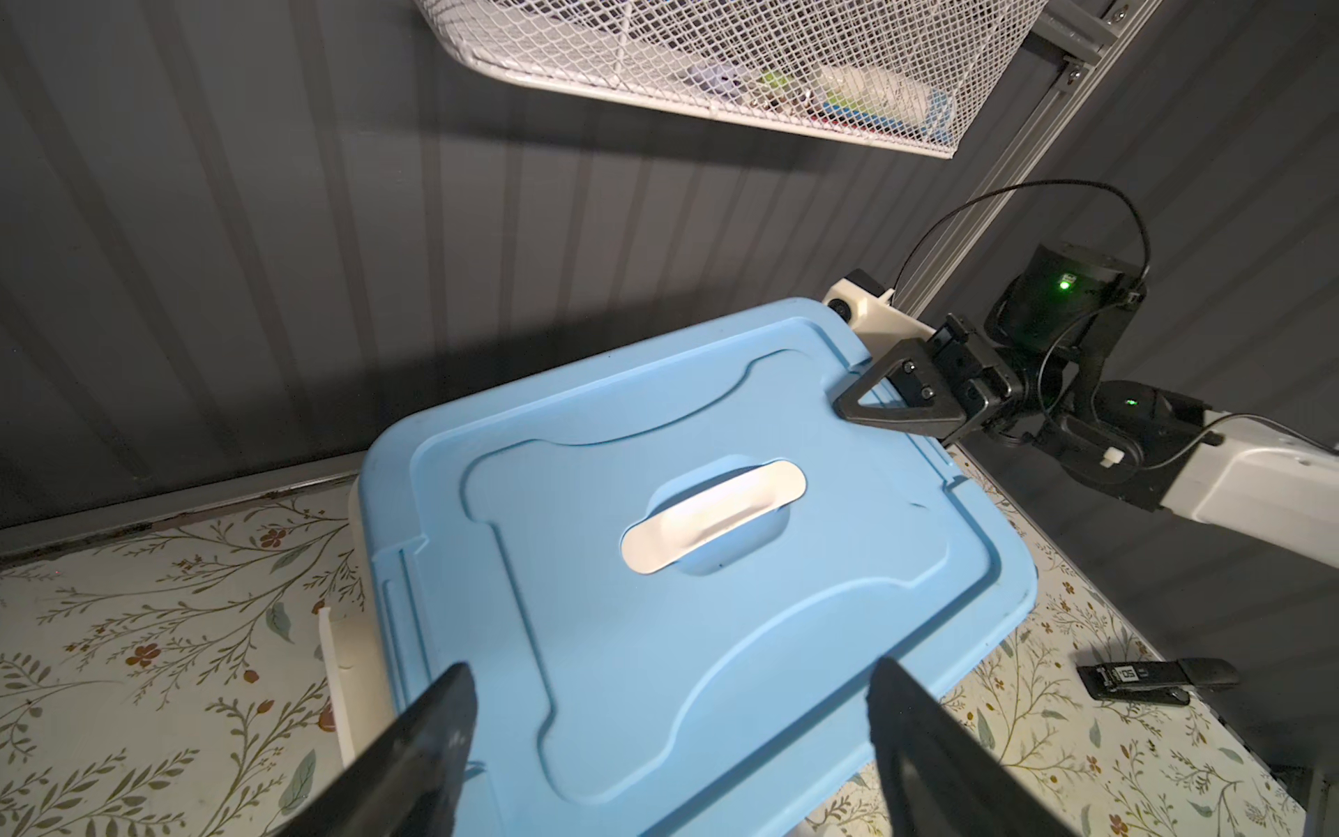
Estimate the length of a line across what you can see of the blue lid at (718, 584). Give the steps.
Actual span ≈ 33.1 cm
Opposite edges: (393, 686), (988, 500)
Span in the image = √((988 − 393)² + (686 − 500)²) = 623 px
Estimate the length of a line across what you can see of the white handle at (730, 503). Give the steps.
Actual span ≈ 11.4 cm
Opposite edges: (624, 559), (799, 469)
Span in the image = √((799 − 624)² + (559 − 469)²) = 197 px
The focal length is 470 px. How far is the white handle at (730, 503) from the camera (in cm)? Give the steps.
Depth = focal length × actual span ÷ span in the image = 470 × 11.4 ÷ 197 = 27.2 cm
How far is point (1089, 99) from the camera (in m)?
0.605
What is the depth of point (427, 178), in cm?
32.6
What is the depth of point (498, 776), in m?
0.189
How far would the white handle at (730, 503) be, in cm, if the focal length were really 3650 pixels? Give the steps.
Depth = focal length × actual span ÷ span in the image = 3650 × 11.4 ÷ 197 = 211.2 cm
